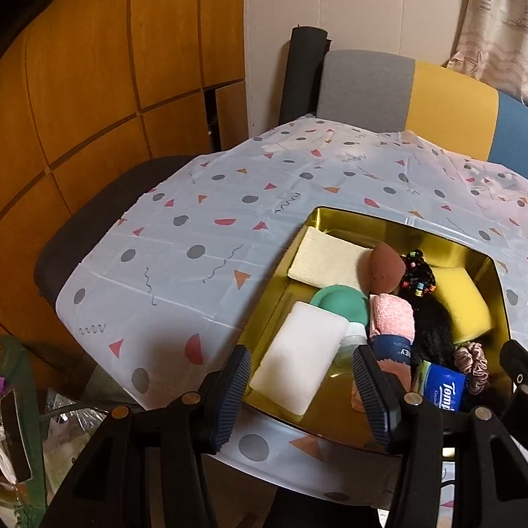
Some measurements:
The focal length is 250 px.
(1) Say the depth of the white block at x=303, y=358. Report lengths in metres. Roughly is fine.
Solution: 0.22 metres
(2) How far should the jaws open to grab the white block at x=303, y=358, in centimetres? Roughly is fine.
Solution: 6 centimetres
